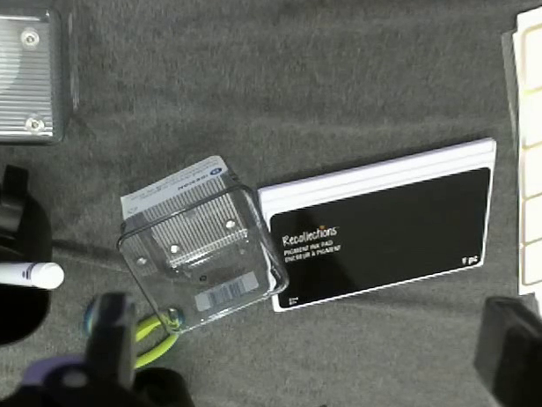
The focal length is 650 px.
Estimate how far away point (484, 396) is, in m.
0.706
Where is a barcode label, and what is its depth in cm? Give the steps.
Location: (233, 289)
Opposite edges: (196, 306), (257, 279)
Size in pixels = √((257 - 196)² + (306 - 279)²) = 67 px
Actual size ≈ 5.3 cm
Depth = focal length · actual size / size in pixels = 650 · 5.3 / 67 = 51.4 cm
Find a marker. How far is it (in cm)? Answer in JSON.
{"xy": [18, 274], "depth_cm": 41.8}
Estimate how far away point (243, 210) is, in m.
0.467
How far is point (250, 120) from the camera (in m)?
0.497
